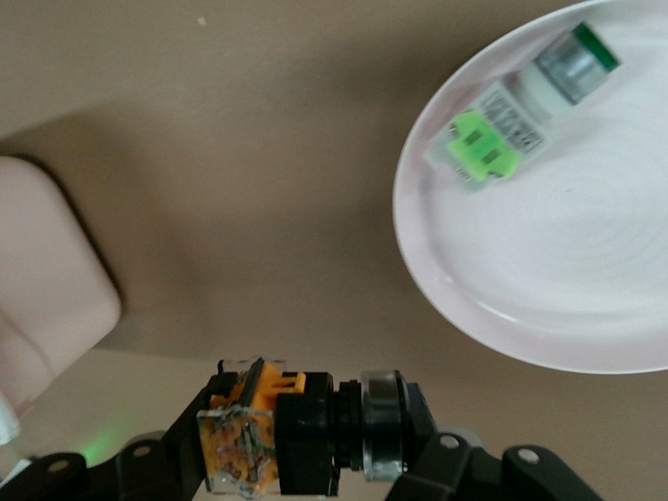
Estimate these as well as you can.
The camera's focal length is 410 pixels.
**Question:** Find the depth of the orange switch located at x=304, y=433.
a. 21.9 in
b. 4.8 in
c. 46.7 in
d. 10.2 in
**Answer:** b.

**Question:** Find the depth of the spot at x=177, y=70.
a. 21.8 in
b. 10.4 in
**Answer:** b.

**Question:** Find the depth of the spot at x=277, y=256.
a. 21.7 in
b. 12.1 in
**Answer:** b.

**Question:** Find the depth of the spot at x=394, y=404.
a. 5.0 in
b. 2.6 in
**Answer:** a.

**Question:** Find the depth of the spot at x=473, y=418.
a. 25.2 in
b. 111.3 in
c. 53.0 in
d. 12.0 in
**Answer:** d.

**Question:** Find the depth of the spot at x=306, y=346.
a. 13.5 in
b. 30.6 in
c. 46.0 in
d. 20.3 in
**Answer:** a.

